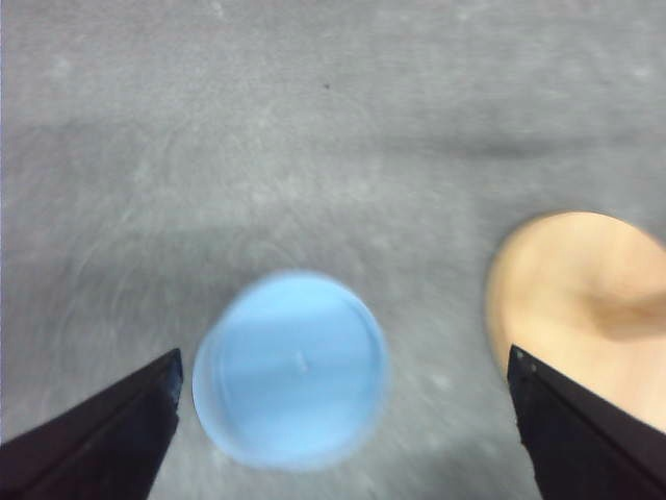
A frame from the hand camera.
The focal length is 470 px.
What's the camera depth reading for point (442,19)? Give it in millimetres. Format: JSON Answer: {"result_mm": 359}
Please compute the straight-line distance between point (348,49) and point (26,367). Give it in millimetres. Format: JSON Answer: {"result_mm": 273}
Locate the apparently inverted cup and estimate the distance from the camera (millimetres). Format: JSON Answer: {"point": [290, 366], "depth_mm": 152}
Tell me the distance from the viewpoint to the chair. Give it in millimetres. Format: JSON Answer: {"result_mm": null}
